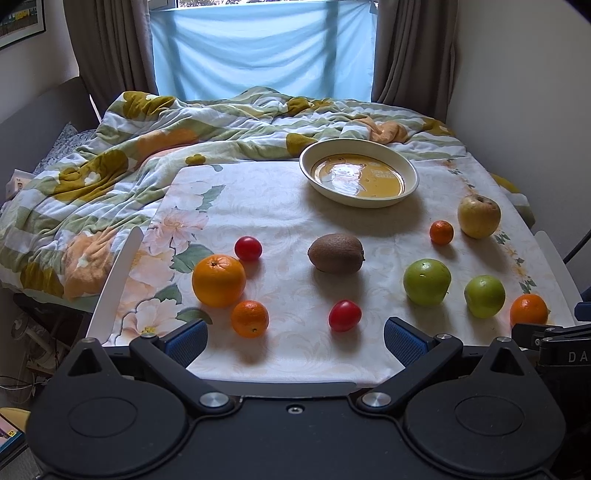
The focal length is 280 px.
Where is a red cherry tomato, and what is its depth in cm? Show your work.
Location: (345, 314)
Opposite edges: (332, 328), (355, 304)
Span in the image = sqrt((355 - 332)**2 + (328 - 304)**2) = 33 px
Actual span ~ 3.2 cm
Depth = focal length * actual span / span in the image = 280 * 3.2 / 33 = 27.2 cm
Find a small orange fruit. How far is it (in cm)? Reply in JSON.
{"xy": [218, 280], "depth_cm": 25.8}
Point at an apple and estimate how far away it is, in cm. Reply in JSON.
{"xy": [479, 214], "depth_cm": 32.0}
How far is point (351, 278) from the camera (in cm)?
31.0
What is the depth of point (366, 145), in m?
0.471
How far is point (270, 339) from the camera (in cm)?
26.2
